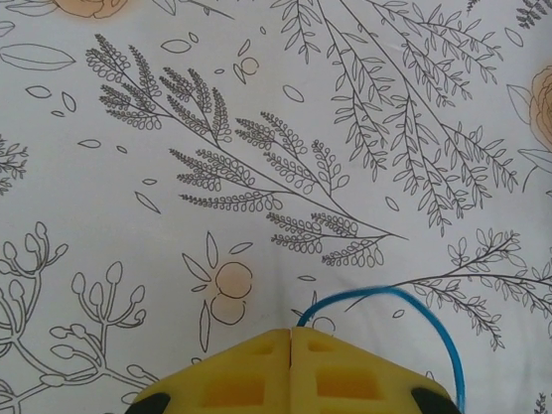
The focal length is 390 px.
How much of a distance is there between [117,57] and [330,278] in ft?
0.306

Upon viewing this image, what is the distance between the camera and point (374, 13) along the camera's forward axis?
135 millimetres

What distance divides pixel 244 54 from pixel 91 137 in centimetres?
5.4

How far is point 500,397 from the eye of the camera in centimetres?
11.6

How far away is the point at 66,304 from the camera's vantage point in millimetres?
103

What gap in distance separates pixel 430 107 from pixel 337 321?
3.08 inches

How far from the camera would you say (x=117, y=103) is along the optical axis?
0.379ft

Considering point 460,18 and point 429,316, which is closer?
point 429,316

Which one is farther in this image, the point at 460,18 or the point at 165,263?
the point at 460,18

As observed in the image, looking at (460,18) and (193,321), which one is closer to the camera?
(193,321)

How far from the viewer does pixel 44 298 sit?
103mm

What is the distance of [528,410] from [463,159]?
81 millimetres

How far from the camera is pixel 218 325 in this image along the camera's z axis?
0.354 feet

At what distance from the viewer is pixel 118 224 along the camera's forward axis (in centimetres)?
10.9

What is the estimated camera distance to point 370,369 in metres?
0.070

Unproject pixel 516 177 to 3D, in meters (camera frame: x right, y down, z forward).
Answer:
(0.083, -0.010, 0.131)

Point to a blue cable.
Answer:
(428, 317)

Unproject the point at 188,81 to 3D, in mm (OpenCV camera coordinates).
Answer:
(-27, -39, 120)
